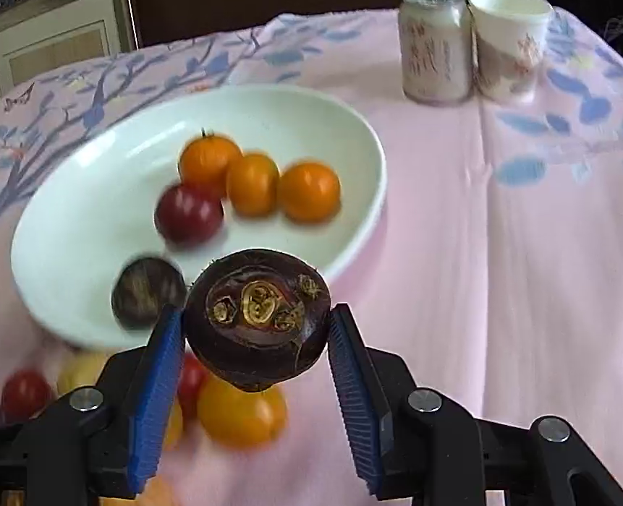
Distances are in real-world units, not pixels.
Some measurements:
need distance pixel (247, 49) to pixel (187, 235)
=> Close to 32.9 centimeters.
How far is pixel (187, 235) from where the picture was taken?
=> It's 25.4 centimeters away.
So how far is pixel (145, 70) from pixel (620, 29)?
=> It's about 111.9 centimeters.
